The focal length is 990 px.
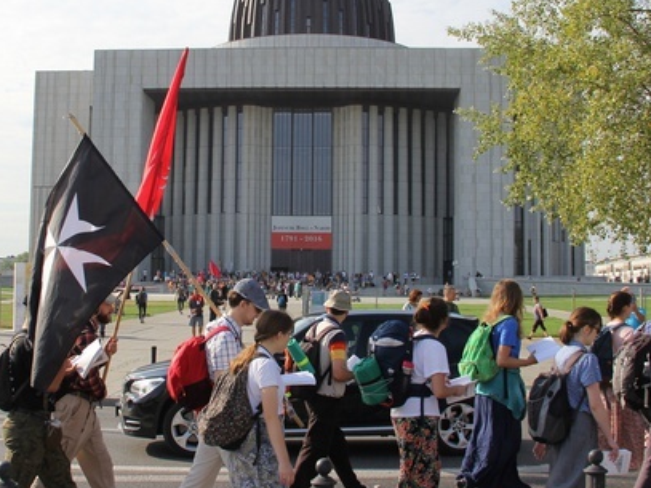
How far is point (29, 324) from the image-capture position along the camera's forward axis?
6.18m

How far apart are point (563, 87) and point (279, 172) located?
195ft

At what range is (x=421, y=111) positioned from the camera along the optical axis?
79.2 meters

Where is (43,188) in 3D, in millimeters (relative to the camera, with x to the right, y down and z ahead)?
(-22144, -4399, 76890)

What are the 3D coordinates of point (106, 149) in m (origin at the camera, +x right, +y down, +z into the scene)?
(-16.05, -6.91, 71.69)

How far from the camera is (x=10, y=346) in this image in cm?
623

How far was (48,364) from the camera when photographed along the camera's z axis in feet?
19.1

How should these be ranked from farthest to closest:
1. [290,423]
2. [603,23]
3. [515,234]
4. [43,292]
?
1. [515,234]
2. [603,23]
3. [290,423]
4. [43,292]

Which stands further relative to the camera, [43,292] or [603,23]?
[603,23]

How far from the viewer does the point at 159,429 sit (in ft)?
33.1

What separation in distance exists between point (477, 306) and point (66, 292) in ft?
146

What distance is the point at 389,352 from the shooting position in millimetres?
6681

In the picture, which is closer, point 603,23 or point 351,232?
point 603,23

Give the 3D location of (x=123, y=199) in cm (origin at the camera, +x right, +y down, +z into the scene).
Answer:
(-132, -29, 641)

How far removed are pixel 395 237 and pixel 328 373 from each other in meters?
71.1

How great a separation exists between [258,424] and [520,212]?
71.2 m

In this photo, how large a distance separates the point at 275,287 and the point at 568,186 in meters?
45.8

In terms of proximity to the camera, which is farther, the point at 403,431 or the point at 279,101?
the point at 279,101

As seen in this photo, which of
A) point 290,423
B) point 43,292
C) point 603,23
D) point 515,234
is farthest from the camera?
point 515,234

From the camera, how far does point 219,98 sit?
75.3 m

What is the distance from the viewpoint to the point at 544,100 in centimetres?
2009

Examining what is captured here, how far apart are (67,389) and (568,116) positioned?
1522 centimetres

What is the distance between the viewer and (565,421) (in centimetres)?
647
